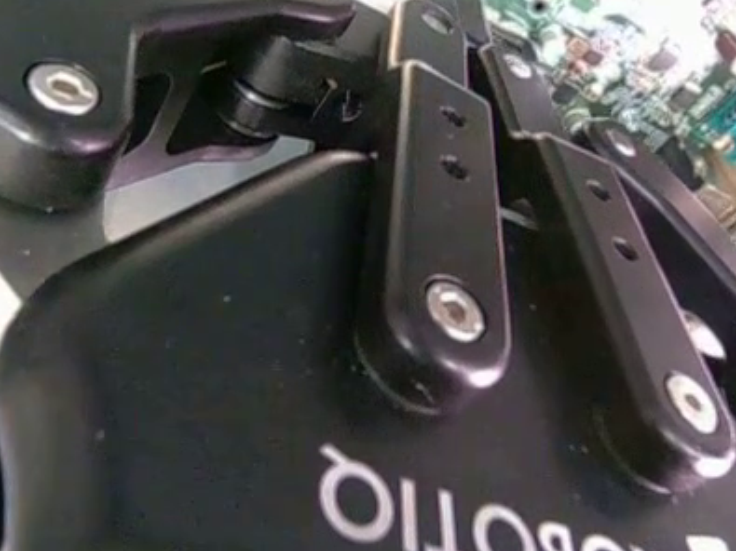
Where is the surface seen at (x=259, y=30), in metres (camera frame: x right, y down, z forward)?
(-0.014, -0.032, 0.095)

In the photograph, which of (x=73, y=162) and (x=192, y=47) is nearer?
(x=73, y=162)

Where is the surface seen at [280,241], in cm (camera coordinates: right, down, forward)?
(-0.8, -0.3, 7.0)

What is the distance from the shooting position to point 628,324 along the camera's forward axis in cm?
7.5

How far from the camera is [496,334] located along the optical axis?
0.07 m

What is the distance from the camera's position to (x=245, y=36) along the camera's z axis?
0.09 metres

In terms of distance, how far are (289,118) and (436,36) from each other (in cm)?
2.6

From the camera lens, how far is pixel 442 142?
0.280ft

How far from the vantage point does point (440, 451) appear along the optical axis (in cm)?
6.2

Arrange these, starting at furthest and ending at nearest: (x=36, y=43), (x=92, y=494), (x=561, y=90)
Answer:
(x=561, y=90) > (x=36, y=43) > (x=92, y=494)

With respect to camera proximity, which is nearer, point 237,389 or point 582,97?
point 237,389

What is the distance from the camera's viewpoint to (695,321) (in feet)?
0.33

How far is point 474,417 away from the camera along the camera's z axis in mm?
66

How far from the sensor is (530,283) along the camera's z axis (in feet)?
0.28

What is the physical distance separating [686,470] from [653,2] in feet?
0.56

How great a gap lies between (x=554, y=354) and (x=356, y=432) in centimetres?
2.7

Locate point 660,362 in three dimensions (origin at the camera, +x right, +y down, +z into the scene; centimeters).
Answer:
(2.8, 0.8, 7.3)

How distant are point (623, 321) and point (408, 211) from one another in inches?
0.95

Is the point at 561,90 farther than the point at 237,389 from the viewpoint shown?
Yes

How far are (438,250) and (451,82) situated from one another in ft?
0.12

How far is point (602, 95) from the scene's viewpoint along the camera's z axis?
0.733 ft

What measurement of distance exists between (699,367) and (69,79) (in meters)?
0.07

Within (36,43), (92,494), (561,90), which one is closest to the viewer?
(92,494)
